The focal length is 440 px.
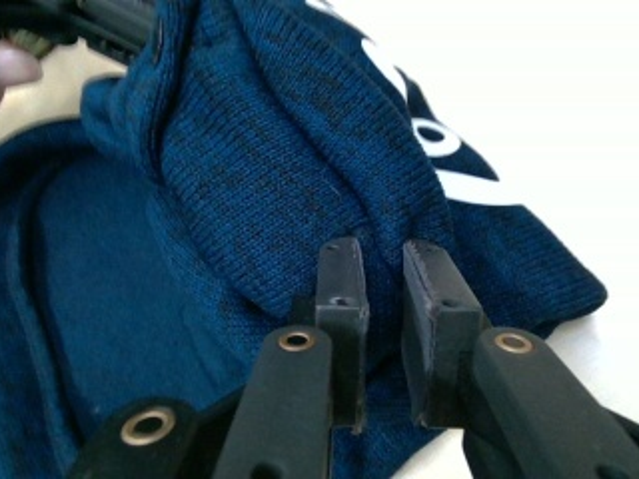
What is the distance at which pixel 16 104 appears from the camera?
285 millimetres

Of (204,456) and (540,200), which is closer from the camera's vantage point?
(204,456)

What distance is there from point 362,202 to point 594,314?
0.068 meters

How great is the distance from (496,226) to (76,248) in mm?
185

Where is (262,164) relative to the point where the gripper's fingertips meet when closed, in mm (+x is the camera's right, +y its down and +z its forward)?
(-28, -26, 1)

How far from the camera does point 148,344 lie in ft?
0.569

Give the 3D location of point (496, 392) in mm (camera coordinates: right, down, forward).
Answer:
(25, 21, 59)

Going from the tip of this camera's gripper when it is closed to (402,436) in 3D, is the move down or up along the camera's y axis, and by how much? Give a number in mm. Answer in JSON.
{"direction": "down", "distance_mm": 40}

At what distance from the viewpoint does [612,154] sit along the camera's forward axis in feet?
0.450

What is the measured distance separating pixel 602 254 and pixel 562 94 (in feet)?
0.202

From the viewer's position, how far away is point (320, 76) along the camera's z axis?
115 millimetres

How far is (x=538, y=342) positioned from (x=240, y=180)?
78mm

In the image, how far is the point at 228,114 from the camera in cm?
11.9

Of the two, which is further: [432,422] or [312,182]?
[312,182]

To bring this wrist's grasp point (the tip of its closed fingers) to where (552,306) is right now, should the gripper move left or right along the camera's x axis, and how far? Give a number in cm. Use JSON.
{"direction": "right", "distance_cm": 4.2}

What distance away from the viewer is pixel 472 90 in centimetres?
16.6

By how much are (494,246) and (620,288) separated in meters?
0.044

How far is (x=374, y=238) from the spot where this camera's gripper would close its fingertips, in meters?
0.013

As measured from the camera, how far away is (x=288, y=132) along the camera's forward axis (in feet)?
0.386

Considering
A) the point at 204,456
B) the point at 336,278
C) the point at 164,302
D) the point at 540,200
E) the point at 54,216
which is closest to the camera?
the point at 204,456

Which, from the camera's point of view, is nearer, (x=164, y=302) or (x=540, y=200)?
(x=540, y=200)

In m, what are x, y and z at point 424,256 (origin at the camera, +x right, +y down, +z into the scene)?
(0.022, 0.003, 0.089)

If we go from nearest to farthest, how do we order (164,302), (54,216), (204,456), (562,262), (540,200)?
(204,456) → (562,262) → (540,200) → (164,302) → (54,216)

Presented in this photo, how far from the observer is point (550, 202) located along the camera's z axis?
138 mm

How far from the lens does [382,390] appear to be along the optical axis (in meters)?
0.103

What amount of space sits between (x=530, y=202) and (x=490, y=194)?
26 millimetres

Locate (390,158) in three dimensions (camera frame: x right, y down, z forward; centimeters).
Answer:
(1.7, -1.9, 10.2)
